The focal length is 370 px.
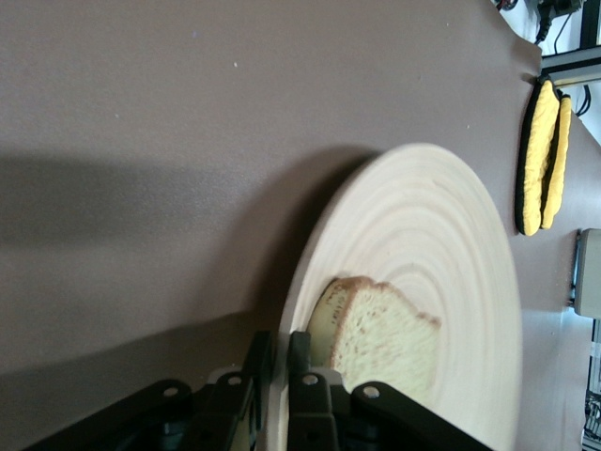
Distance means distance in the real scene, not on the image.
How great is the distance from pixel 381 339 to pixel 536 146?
0.478 m

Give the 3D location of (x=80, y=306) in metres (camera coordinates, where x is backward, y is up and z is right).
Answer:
(-0.134, -0.029, -0.083)

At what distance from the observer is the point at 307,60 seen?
209mm

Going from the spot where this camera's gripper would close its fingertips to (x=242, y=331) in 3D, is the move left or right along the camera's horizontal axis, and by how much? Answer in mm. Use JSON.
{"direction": "left", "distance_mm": 21}

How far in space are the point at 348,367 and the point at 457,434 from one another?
9.8 cm

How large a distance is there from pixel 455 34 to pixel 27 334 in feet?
1.314

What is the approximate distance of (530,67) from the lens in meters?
0.536

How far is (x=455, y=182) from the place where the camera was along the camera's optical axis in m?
0.300

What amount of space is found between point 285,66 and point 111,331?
155 millimetres

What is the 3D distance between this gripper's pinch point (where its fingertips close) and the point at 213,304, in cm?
4.4

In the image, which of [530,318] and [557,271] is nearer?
[530,318]

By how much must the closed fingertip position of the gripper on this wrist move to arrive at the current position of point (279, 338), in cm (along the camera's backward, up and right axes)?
(-0.3, 1.2, -0.1)

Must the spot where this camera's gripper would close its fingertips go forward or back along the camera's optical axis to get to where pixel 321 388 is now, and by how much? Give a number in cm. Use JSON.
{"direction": "back", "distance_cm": 4.9}

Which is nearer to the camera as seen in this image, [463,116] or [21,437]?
[21,437]

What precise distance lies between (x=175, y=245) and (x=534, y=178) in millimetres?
562

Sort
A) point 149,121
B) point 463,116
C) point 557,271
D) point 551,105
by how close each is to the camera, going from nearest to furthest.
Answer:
1. point 149,121
2. point 463,116
3. point 551,105
4. point 557,271

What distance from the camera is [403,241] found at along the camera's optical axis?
26.0 cm

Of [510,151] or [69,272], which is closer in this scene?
[69,272]

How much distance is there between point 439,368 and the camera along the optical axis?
308mm

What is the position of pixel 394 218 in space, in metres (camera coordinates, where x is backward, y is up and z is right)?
(-0.248, 0.008, 0.062)

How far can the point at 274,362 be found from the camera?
0.162 metres

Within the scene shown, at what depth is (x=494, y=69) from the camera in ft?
1.421

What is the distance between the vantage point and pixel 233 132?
177 mm

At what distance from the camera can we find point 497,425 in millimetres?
417

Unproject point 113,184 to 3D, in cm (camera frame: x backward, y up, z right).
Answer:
(-14.0, 1.7, -7.3)

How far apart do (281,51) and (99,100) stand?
0.330 ft

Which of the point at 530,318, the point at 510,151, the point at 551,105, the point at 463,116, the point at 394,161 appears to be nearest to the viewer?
the point at 394,161
